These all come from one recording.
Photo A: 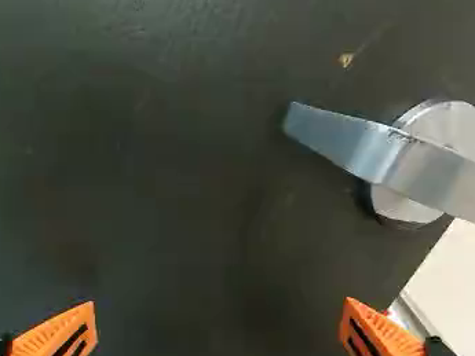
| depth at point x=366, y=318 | 6.1 in |
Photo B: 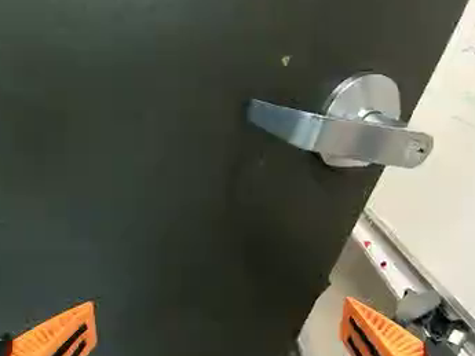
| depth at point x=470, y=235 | 27.5 in |
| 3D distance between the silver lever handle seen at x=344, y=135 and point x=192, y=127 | 4.4 in |
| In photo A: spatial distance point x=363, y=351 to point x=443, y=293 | 29.3 in |
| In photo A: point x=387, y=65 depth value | 8.1 in |
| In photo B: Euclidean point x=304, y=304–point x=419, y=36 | 12.2 in |
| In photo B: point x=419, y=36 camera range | 12.6 in |
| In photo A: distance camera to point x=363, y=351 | 6.0 in |
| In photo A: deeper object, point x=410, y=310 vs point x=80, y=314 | point x=410, y=310 |
